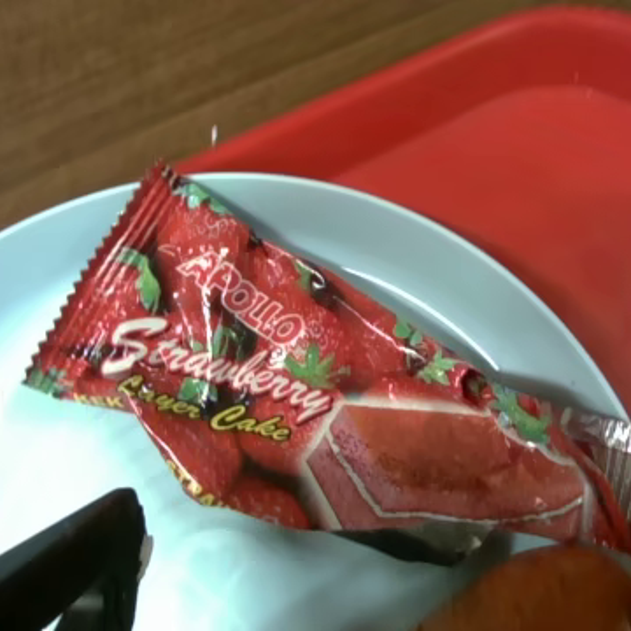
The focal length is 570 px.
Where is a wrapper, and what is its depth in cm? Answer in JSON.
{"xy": [323, 423], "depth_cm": 11.1}
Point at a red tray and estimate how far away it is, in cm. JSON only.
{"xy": [565, 132], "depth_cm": 15.7}
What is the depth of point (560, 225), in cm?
14.9
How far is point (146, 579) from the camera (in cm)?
12.2
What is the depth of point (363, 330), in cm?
11.7
